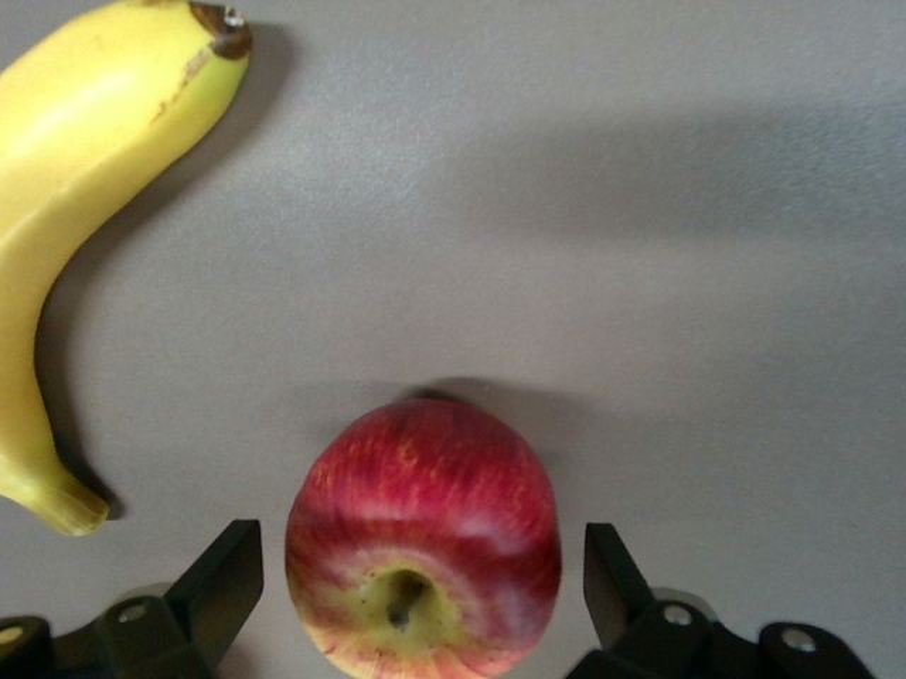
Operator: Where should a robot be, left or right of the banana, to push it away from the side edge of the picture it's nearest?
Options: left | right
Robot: left
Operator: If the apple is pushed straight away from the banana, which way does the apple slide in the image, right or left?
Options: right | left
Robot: right
